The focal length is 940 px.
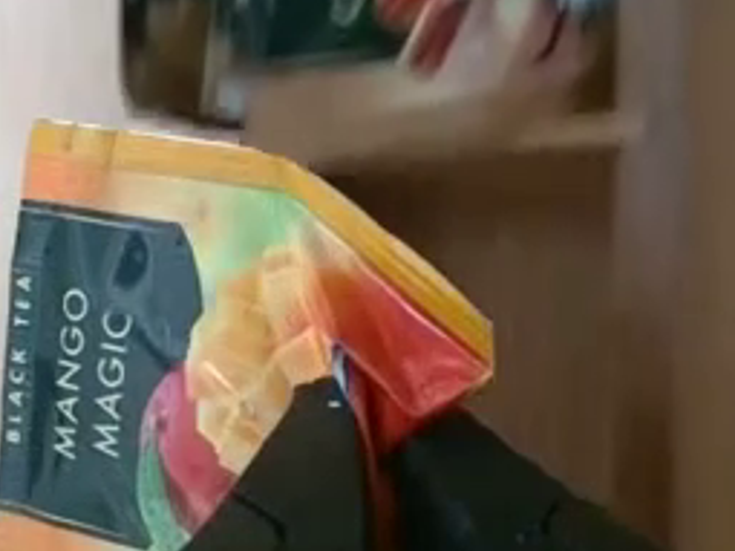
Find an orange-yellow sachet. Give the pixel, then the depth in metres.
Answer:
(177, 393), 0.115 metres

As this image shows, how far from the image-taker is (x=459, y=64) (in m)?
0.166

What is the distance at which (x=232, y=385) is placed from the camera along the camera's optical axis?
0.111 metres

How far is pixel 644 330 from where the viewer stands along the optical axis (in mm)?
177

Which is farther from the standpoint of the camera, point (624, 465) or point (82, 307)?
point (624, 465)

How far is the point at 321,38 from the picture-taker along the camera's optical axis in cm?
16.1

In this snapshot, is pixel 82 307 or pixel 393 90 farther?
pixel 393 90

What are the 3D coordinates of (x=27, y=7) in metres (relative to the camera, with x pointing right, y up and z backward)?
(-0.117, 0.092, -0.308)

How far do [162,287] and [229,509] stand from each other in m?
0.049

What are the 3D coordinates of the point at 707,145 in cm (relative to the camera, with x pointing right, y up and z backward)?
(6.0, 2.3, -17.3)

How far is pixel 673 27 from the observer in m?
0.179

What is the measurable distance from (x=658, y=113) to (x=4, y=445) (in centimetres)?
12.9

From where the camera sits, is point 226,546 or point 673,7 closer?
point 226,546

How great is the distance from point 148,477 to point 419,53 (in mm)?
88

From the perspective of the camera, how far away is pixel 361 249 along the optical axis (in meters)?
0.101

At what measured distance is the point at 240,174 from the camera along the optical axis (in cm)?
11.1

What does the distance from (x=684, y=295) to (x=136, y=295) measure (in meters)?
0.102

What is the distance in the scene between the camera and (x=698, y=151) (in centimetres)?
17.4
